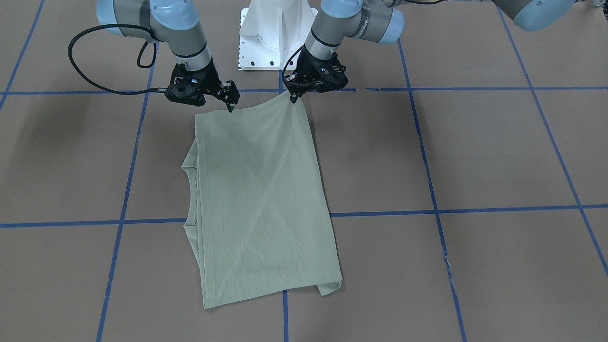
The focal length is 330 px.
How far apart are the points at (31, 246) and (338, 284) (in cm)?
73.4
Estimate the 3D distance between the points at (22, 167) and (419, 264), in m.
1.042
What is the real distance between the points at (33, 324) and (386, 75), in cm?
111.4
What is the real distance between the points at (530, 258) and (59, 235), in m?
1.153
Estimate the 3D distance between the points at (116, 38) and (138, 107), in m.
0.292
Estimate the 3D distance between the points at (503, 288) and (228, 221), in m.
0.684
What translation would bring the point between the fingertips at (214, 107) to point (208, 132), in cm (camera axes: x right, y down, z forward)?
-3.0, 6.2, 4.3
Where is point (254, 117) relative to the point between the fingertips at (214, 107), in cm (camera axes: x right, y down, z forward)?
9.7, 1.6, 6.1
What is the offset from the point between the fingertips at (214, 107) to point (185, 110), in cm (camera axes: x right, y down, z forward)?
-10.9, -0.8, 8.7
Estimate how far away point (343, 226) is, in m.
0.826
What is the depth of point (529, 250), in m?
0.825
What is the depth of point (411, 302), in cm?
76.0
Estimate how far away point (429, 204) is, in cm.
86.6
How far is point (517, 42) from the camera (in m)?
1.133
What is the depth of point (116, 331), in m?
0.710
